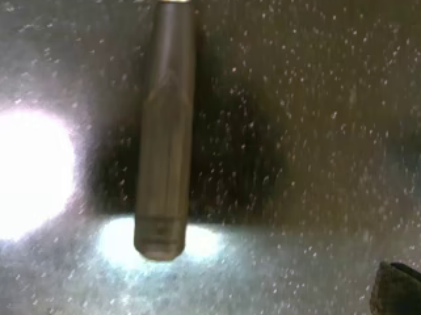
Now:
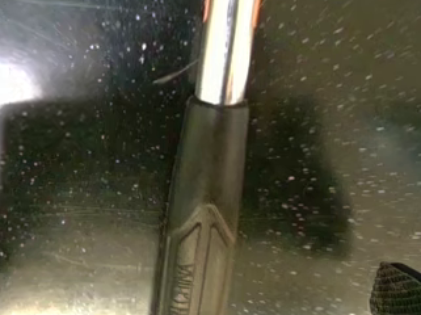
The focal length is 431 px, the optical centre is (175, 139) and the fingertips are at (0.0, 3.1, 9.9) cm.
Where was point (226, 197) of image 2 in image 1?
[183, 66]
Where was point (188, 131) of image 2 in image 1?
[157, 24]
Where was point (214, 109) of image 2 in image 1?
[172, 4]
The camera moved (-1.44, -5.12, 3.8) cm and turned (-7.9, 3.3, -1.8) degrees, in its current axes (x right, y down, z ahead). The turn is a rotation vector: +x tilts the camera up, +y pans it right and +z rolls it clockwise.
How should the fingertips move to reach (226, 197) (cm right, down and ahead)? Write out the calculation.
In image 1: (183, 66)
Lens distortion: small
Without the rotation = (183, 66) rotated by (7.9, -3.3, 1.8) degrees = (161, 3)
Parallax in y = 3 - 197 = -194 px
Pixels from centre = 3 - 139 = -136 px
Depth = (focal length * move down - pixels from centre * move ahead) / parallax = (431 * (-5.12) - (-136) * 3.8) / (-194) = (-2206.72 - (-516.8)) / (-194) = -1689.92 / (-194) = 8.7 cm
Right of the camera = (x - centre x) * depth / focal length = (226 - 175) * 8.7 / 431 = 1.0 cm
Down from the camera = (y - centre y) * depth / focal length = (197 - 139) * 8.7 / 431 = 1.2 cm
From the fingertips = (right, down, depth) - fingertips = (1.0, 1.2, 8.7) - (0.0, 3.1, 9.9) = (1.0, -1.9, -1.2) cm
Between the fingers? no
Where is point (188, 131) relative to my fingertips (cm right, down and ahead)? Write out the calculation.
In image 1: (157, 24)
Lens distortion: small
Without the rotation = (157, 24) rotated by (7.9, -3.3, 1.8) degrees = (135, -44)
Parallax in y = -44 - 131 = -175 px
Pixels from centre = -44 - 139 = -183 px
Depth = (focal length * move down - pixels from centre * move ahead) / parallax = (431 * (-5.12) - (-183) * 3.8) / (-175) = (-2206.72 - (-695.4)) / (-175) = -1511.32 / (-175) = 8.6 cm
Right of the camera = (x - centre x) * depth / focal length = (188 - 175) * 8.6 / 431 = 0.3 cm
Down from the camera = (y - centre y) * depth / focal length = (131 - 139) * 8.6 / 431 = -0.2 cm
From the fingertips = (right, down, depth) - fingertips = (0.3, -0.2, 8.6) - (0.0, 3.1, 9.9) = (0.3, -3.3, -1.3) cm
Between the fingers? no
